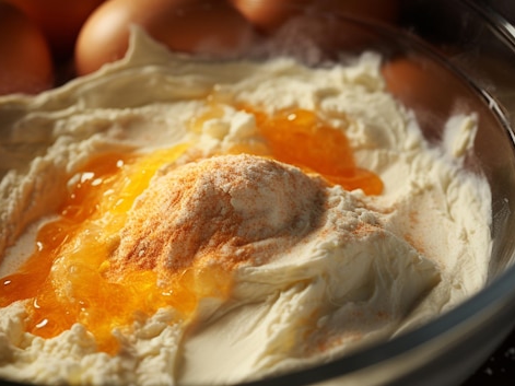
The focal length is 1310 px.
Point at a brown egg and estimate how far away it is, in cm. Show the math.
Location: (163, 22)
Edge pixels: (82, 31), (242, 15)
Apparent span = sqrt((242 - 82)^2 + (31 - 15)^2) = 161 px
Physical span: about 5.3 cm
Depth = focal length * physical span / apparent span = 1310 * 5.3 / 161 = 43.1 cm
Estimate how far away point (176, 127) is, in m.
0.41
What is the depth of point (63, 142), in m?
0.40
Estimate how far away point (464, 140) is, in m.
0.40
